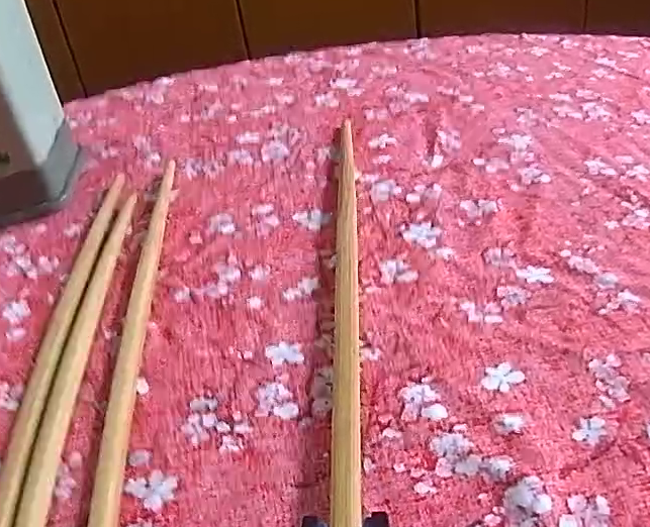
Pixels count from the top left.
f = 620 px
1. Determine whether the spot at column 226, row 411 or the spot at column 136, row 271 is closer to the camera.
It's the spot at column 226, row 411.
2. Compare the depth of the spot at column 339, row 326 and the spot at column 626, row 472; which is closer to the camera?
The spot at column 626, row 472 is closer.
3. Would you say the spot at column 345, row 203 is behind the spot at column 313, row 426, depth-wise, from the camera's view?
yes
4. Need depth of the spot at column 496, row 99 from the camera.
It's 0.28 metres away.
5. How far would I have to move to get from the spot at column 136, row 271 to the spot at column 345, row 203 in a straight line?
Close to 0.07 metres.
